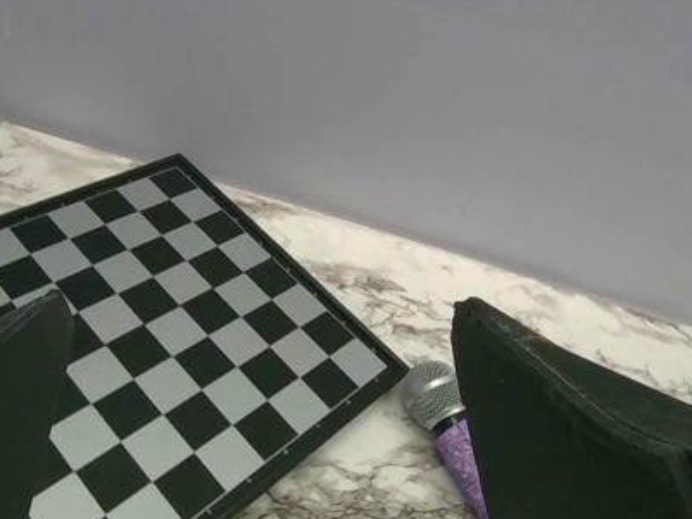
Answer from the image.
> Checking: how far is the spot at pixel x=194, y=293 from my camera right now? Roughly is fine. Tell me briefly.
Depth: 557 millimeters.
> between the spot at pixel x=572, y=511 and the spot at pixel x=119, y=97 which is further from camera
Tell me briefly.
I'd go with the spot at pixel x=119, y=97.
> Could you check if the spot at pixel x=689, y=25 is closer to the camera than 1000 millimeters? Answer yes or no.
Yes.
